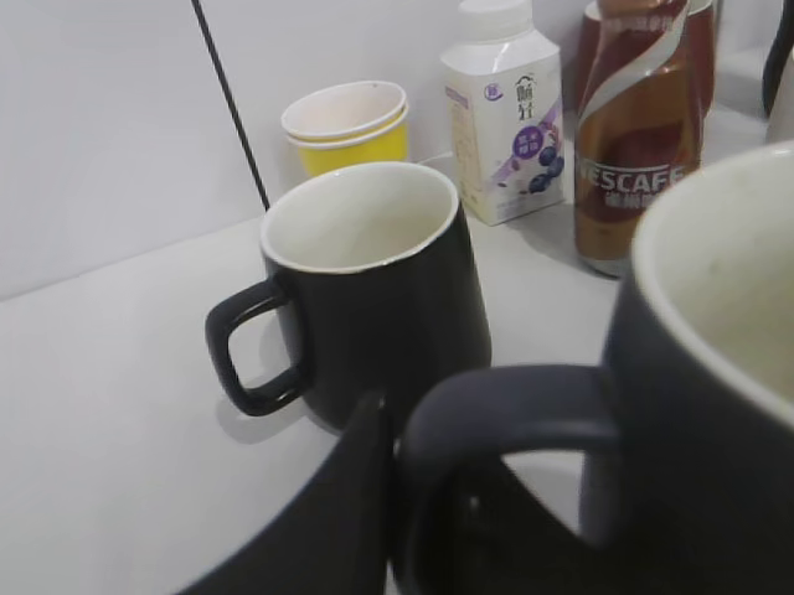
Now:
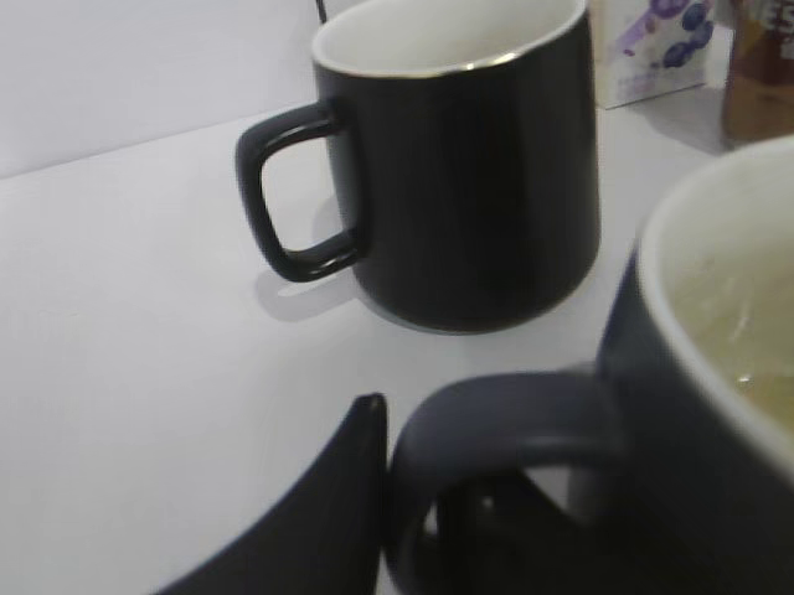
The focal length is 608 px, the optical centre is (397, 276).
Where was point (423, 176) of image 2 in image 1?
[354, 334]
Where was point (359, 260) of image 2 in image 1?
[306, 391]
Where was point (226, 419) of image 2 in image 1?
[208, 538]
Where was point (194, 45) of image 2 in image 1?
[133, 185]
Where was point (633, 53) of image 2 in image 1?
[505, 185]
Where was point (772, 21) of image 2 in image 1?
[596, 180]
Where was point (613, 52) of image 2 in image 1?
[490, 185]
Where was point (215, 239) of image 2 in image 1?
[173, 369]
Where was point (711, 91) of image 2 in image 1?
[569, 206]
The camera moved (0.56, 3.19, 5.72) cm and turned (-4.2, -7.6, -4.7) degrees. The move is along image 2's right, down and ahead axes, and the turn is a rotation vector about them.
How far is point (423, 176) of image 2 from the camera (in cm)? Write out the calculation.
In image 1: (354, 334)
Lens distortion: small
Corrected for the turn = (354, 334) rotated by (4.2, 7.6, 4.7) degrees = (432, 289)
Parallax in y = 289 - 176 = 113 px
Pixels from centre = 289 - 276 = 13 px
Depth = (focal length × move down - pixels from centre × move ahead) / parallax = (608 × 3.19 - 13 × 5.72) / 113 = (1939.52 - 74.36) / 113 = 1865.16 / 113 = 16.5 cm
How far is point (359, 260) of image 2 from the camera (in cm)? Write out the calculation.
In image 1: (306, 391)
Lens distortion: small
Corrected for the turn = (306, 391) rotated by (4.2, 7.6, 4.7) degrees = (381, 340)
Parallax in y = 340 - 260 = 80 px
Pixels from centre = 340 - 276 = 64 px
Depth = (focal length × move down - pixels from centre × move ahead) / parallax = (608 × 3.19 - 64 × 5.72) / 80 = (1939.52 - 366.08) / 80 = 1573.44 / 80 = 19.7 cm
